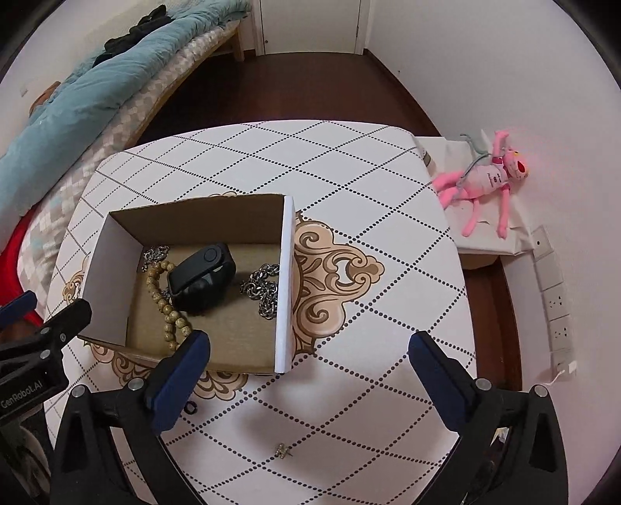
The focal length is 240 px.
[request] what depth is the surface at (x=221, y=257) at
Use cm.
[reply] 16.1 centimetres
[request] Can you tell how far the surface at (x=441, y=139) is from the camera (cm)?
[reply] 62.6 centimetres
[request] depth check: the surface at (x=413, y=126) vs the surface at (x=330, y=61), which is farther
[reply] The surface at (x=330, y=61)
